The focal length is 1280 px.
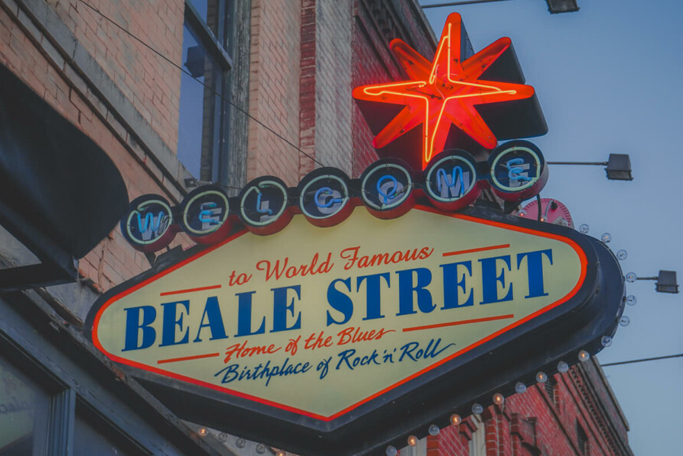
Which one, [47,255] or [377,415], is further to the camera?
[377,415]

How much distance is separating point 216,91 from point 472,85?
2.60m

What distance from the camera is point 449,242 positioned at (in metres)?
7.65

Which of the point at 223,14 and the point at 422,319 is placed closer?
the point at 422,319

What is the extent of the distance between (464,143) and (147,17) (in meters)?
2.62

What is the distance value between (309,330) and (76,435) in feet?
4.86

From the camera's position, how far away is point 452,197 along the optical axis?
772 cm

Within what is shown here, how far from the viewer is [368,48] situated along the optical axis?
1476 cm

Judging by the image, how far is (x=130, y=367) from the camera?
7502 mm

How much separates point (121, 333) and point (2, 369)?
2.96 feet

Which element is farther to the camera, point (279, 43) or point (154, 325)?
point (279, 43)

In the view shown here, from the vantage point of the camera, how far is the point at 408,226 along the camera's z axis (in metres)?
7.81

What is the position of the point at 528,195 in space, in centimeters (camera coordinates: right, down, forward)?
(111, -19, 758)

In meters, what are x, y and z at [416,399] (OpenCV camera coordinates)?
(0.42, 0.96, 7.17)

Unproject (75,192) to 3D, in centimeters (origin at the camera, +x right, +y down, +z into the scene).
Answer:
(-95, -13, 456)

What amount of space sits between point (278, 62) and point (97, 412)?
5.45 metres

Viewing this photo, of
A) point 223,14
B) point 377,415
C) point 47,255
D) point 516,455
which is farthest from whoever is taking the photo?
point 516,455

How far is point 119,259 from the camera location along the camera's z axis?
873 centimetres

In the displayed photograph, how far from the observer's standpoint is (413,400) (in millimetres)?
7171

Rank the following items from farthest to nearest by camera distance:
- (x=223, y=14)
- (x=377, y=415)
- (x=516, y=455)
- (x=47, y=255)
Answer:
(x=516, y=455), (x=223, y=14), (x=377, y=415), (x=47, y=255)

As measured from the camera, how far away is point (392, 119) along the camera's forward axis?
10.3 meters

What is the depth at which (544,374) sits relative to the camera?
7.25 m

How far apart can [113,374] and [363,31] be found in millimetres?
7825
